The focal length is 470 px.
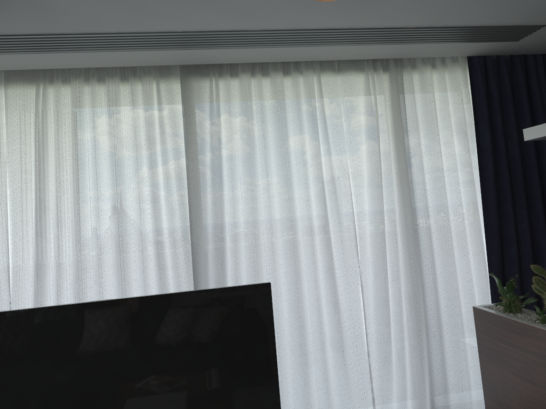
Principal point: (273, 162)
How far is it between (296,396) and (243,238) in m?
1.07

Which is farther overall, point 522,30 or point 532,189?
point 532,189

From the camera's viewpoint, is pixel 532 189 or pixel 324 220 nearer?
pixel 324 220

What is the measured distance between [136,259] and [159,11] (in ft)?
5.20

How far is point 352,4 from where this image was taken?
2364 millimetres

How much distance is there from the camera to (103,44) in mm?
2612

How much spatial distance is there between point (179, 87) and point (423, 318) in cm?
227

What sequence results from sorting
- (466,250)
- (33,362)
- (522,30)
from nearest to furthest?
(33,362) → (522,30) → (466,250)

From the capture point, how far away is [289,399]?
9.96 feet

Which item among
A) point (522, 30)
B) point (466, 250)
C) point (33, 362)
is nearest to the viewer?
point (33, 362)

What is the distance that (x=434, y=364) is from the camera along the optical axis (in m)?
3.19

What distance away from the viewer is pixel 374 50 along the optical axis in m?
3.11

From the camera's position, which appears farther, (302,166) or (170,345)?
(302,166)

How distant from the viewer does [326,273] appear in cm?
315

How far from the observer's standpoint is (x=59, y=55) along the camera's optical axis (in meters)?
2.73

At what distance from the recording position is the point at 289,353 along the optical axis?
10.1 ft

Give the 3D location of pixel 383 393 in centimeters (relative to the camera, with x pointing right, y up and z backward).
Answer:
(73, -153, -311)

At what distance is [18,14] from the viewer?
2.17 metres

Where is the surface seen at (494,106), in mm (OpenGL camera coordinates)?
(1606, 408, -3414)

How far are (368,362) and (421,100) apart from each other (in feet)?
6.10

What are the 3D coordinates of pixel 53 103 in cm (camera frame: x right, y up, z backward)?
(-142, 38, -304)

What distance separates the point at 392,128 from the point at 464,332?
1501 mm

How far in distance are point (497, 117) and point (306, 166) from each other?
145 centimetres
